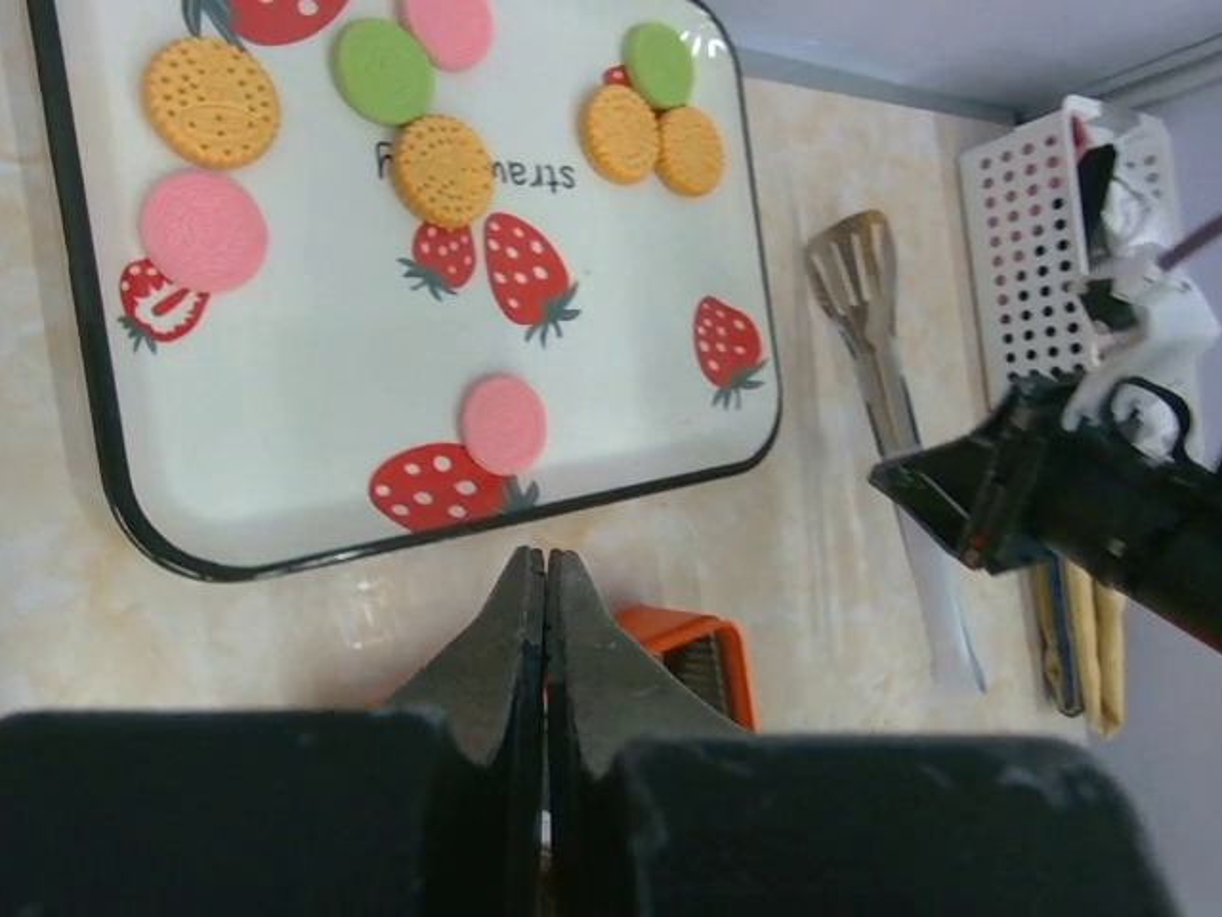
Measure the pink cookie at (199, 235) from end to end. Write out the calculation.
Physical span: about 4.5 cm
Opposite edges: (162, 273), (243, 192)
Span in the image = sqrt((243 - 162)^2 + (273 - 192)^2) = 115 px
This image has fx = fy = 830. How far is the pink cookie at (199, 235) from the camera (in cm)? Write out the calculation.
Distance = focal length * physical span / span in the image = 830 * 4.5 / 115 = 32.5 cm
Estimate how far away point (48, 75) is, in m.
0.281
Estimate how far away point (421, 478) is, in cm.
35.9
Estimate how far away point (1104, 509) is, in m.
0.364
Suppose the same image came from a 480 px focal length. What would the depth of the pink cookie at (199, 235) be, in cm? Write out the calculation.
Distance = focal length * physical span / span in the image = 480 * 4.5 / 115 = 18.8 cm
